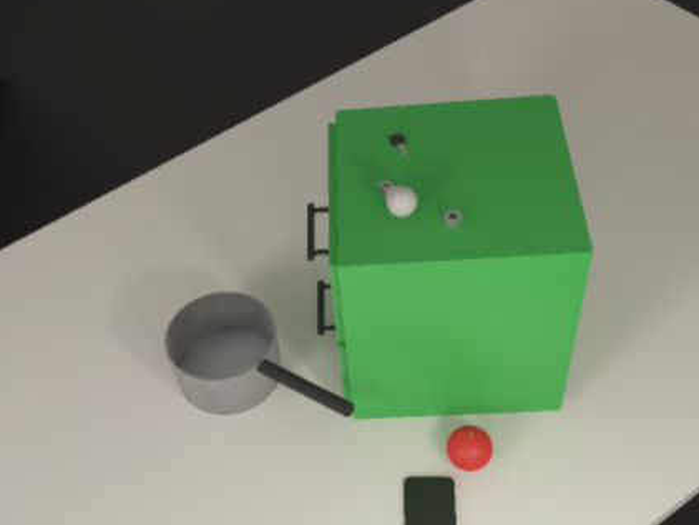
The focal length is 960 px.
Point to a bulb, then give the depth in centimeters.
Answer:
(399,198), 120.0 centimeters

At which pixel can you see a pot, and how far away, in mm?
[229, 349], 1526 mm

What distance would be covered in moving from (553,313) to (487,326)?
86mm

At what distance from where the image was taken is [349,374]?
1343 mm

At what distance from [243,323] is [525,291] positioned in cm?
50.7

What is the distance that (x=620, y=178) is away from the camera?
1.74 meters

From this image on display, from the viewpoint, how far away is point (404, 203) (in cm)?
120.0

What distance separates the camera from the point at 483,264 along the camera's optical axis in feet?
3.87

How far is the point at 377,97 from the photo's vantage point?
193.2cm

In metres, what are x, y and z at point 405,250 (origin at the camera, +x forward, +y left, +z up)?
(1.188, -0.069, 0.015)

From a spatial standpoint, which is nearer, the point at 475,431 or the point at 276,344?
the point at 475,431

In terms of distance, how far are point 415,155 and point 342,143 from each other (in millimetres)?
103

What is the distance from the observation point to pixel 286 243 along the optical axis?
1.68 m

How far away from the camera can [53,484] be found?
138.2 centimetres

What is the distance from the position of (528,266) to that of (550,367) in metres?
0.22

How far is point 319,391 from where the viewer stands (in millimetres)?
1327

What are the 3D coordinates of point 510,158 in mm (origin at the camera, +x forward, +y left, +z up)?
(1285, -210, 135)
